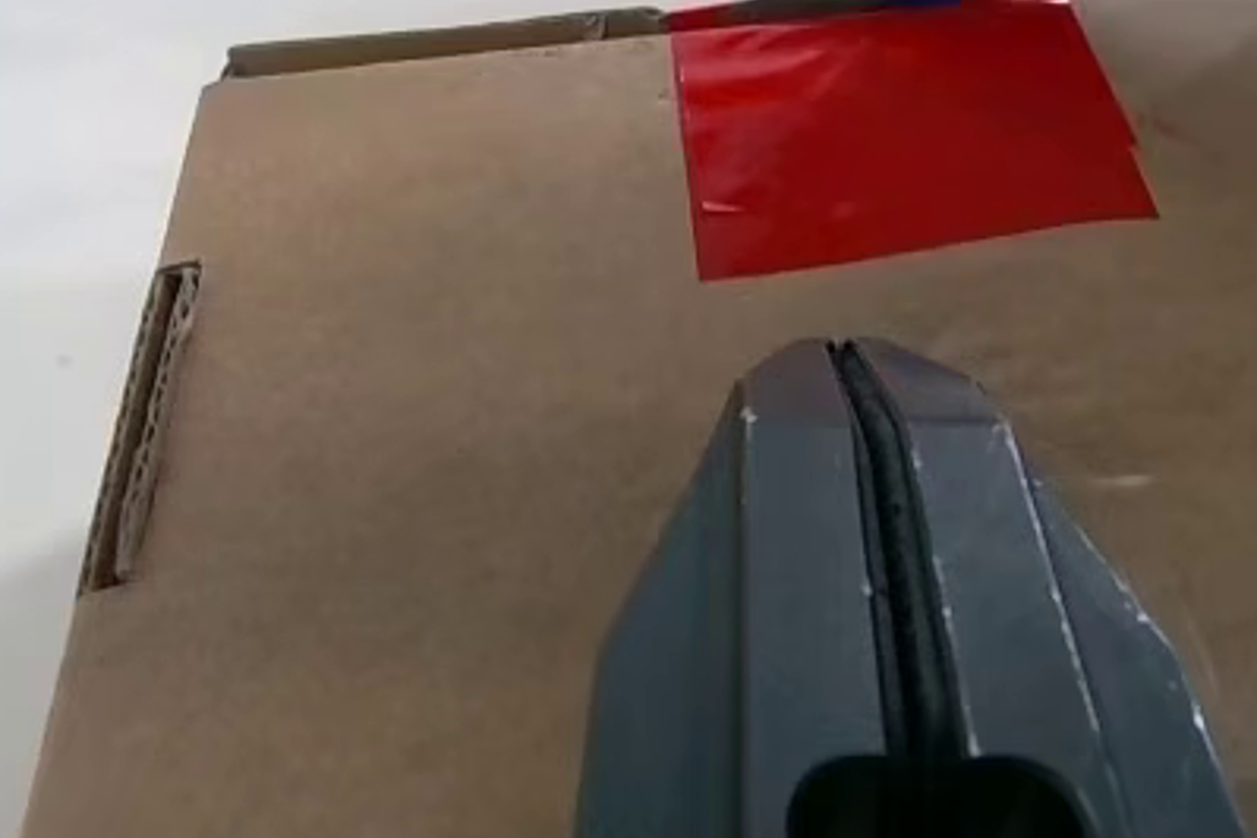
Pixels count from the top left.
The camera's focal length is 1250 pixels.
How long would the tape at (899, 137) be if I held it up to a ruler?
I'd guess 1.8 in.
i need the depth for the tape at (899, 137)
Close to 5.1 in.
